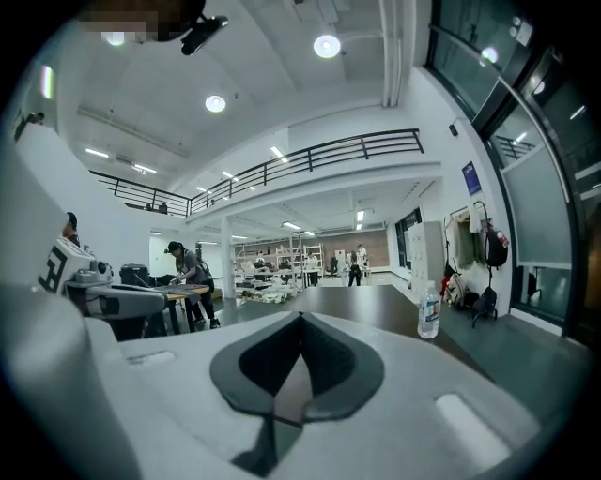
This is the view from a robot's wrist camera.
The scene depth at the tabletop at pixel (365,300) is 0.91 m.
The scene depth at the point at (338,127) is 3.04 m.
The scene depth at the point at (348,131) is 2.92 m.
The scene depth at the point at (317,136) is 3.22 m.
The scene depth at the point at (205,152) is 4.30 m.
